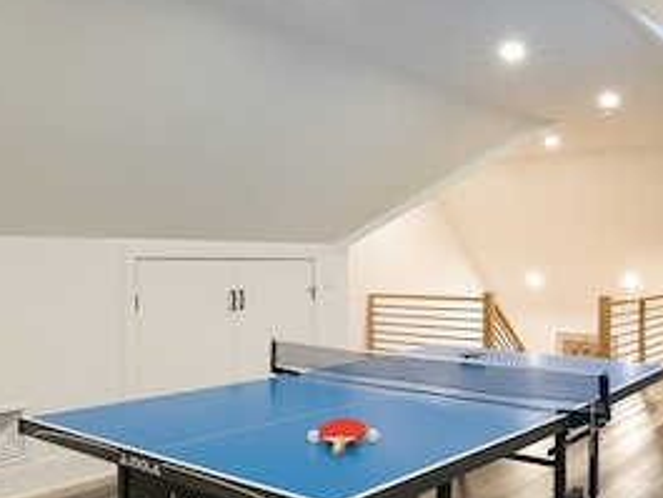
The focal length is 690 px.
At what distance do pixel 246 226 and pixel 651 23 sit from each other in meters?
3.14

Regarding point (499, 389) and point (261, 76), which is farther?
point (261, 76)

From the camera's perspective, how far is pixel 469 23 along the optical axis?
11.6 feet

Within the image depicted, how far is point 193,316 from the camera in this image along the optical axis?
501 centimetres

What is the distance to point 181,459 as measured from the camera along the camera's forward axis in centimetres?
203

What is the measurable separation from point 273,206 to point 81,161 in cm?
162

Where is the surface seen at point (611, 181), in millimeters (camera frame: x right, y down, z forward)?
(3218, -759, 7687)

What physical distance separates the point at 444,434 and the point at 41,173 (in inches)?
104

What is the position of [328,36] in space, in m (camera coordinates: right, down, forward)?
(0.01, -1.14, 3.82)

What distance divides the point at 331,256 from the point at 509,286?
4.43 meters

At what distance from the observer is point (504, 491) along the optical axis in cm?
394

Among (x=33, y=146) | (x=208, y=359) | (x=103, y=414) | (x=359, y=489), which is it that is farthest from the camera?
(x=208, y=359)

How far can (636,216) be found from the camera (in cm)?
788

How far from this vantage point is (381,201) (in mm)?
5909

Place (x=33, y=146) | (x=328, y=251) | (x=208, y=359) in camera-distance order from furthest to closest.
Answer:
(x=328, y=251) → (x=208, y=359) → (x=33, y=146)

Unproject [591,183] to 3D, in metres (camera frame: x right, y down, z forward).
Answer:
(3.05, -0.74, 7.86)

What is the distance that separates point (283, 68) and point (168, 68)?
2.23 feet

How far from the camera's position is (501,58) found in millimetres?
4137

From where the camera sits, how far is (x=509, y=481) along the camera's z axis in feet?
13.5

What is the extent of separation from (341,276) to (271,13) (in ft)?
10.4

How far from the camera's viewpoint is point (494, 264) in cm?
975

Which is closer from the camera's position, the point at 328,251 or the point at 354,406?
the point at 354,406

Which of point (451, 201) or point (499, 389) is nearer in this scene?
point (499, 389)
